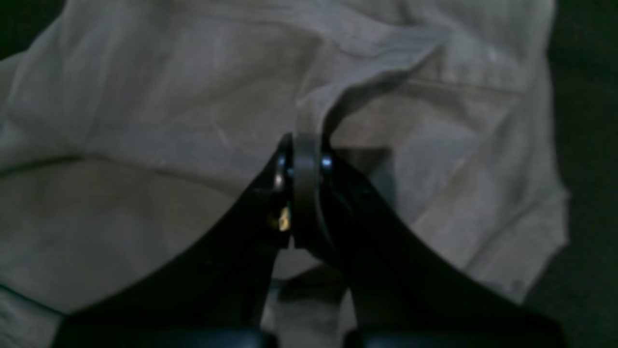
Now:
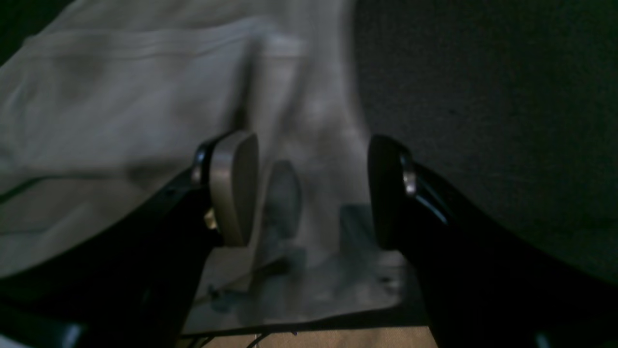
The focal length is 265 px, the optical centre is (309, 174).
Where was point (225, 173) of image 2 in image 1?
moved
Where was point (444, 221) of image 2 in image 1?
on the gripper
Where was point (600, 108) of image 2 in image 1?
out of view
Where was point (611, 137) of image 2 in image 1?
out of view
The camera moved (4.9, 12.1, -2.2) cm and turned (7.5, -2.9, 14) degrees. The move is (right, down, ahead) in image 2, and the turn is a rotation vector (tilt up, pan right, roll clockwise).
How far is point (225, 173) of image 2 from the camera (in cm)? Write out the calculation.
In image 1: it moved, so can't triangulate
Depth ≈ 8.0 cm
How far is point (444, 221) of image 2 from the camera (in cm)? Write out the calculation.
In image 1: it moves with the camera, so can't triangulate
Depth ≈ 6.6 cm
